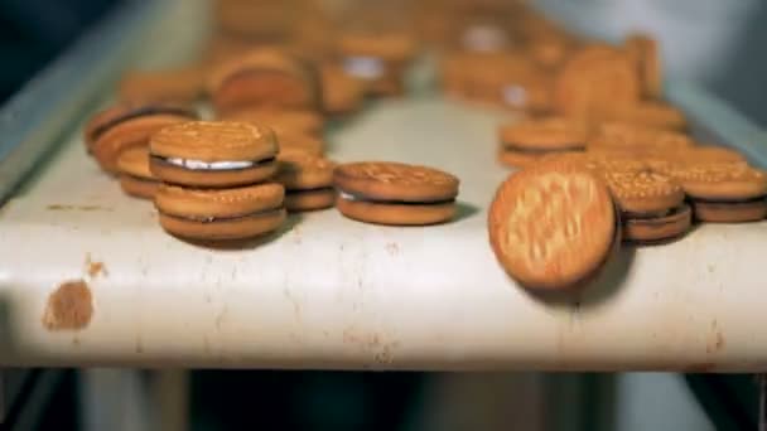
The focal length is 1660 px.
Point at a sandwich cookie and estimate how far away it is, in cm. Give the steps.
Position in the image: (221, 211)
Edges: (158, 211), (284, 211)
Size in the image = 284 - 158 = 126 px
Physical size ≈ 5.0 cm
Depth = focal length × physical size / size in the image = 1660 × 5.0 / 126 = 65.9 cm
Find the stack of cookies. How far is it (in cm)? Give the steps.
Position in the image: (217, 180)
Edges: (149, 154), (284, 208)
Size in the image = √((284 - 149)² + (208 - 154)²) = 145 px
Physical size ≈ 5.8 cm
Depth = focal length × physical size / size in the image = 1660 × 5.8 / 145 = 66.4 cm
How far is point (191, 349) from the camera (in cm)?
66.2
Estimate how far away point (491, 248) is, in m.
0.666
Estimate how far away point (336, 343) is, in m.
0.661
